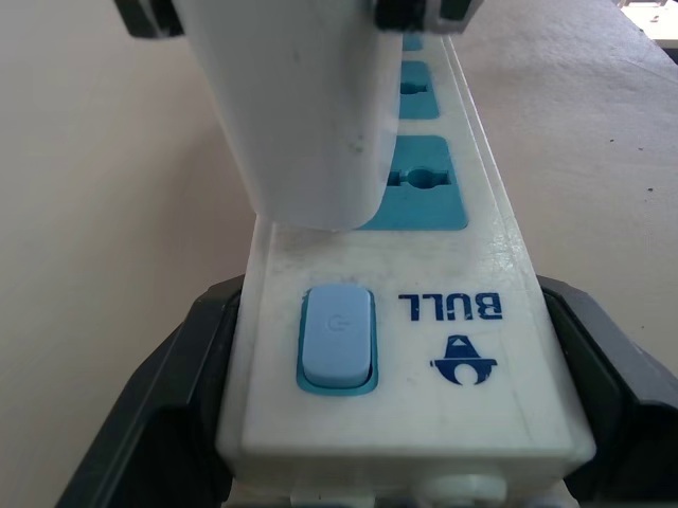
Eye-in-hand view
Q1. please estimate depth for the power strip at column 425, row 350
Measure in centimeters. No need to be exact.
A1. about 7 cm

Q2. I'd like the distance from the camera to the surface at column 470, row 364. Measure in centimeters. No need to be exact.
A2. about 7 cm

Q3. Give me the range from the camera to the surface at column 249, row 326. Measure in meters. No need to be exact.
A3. about 0.07 m

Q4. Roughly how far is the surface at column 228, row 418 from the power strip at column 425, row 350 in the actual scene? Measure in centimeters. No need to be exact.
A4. about 3 cm

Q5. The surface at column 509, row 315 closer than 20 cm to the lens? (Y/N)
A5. Y

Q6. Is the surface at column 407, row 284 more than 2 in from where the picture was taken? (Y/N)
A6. Y

